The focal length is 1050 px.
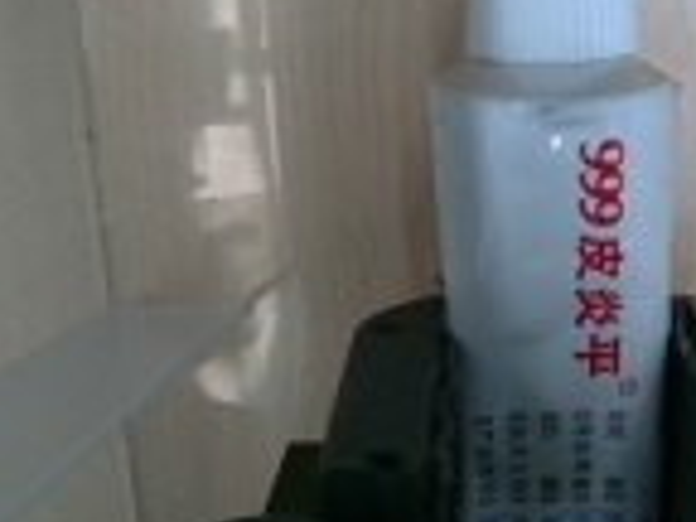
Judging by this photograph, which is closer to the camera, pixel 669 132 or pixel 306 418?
pixel 669 132

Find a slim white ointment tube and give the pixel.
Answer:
[548, 393]

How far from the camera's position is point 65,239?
4.98 inches

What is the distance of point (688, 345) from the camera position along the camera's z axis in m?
0.09

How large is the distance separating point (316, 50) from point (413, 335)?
4.1 cm

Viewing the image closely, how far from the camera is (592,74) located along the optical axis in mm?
81

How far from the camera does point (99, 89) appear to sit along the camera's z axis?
123 millimetres

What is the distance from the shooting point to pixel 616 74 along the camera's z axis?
81 mm

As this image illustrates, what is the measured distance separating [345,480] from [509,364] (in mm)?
18

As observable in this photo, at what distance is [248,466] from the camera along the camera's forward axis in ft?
0.42

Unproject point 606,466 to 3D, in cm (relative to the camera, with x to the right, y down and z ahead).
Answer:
(2.2, 1.7, 8.6)

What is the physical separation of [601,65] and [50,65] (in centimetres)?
6.7

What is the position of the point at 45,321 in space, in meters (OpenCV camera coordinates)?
(-0.035, 0.007, 0.129)

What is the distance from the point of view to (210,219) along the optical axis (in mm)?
124

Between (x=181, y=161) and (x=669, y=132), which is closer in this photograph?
(x=669, y=132)

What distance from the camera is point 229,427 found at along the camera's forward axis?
128 millimetres

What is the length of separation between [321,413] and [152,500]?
0.96 inches
